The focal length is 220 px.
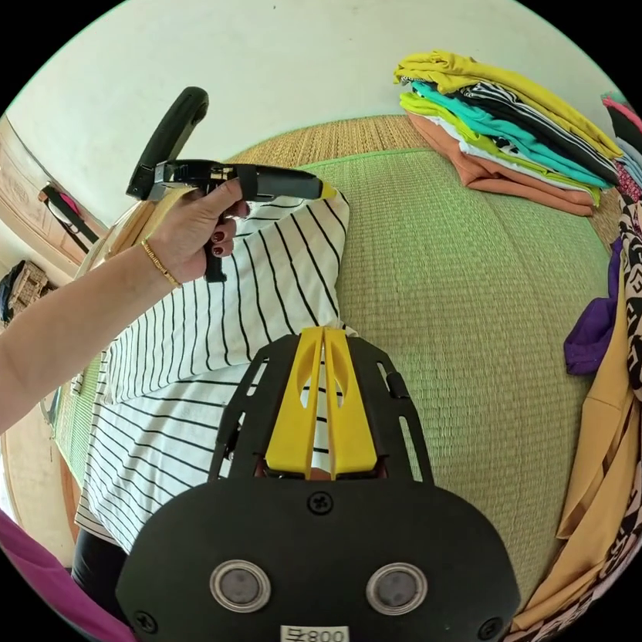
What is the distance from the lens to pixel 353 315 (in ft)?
0.747

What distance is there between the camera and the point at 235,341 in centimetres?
24.1

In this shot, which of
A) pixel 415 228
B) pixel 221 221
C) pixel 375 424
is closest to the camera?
pixel 375 424

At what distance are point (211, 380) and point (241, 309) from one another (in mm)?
95

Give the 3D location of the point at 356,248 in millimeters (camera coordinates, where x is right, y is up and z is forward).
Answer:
(46, 93, 268)

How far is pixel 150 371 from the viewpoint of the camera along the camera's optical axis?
0.279m

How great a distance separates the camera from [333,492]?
0.044m

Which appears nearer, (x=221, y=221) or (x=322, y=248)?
(x=221, y=221)

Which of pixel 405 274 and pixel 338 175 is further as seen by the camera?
pixel 338 175

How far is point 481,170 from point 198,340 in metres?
0.478

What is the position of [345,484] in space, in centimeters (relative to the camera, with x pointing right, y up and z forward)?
(0.6, -4.2, 4.6)

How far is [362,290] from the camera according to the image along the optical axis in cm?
23.8

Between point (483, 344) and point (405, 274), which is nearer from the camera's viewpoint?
point (483, 344)

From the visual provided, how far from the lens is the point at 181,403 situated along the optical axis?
0.234m

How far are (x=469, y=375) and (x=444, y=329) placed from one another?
0.163ft

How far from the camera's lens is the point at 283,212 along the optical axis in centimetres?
33.3

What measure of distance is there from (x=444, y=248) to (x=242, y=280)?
0.266m

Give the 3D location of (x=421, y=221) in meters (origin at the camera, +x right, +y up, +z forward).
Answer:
(0.134, 0.134, 0.255)

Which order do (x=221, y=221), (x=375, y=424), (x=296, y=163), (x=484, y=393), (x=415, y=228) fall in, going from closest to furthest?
(x=375, y=424), (x=484, y=393), (x=221, y=221), (x=415, y=228), (x=296, y=163)

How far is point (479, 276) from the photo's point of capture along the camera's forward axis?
198mm

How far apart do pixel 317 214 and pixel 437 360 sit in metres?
0.257

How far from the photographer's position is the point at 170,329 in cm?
30.0

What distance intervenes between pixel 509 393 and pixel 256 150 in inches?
32.33
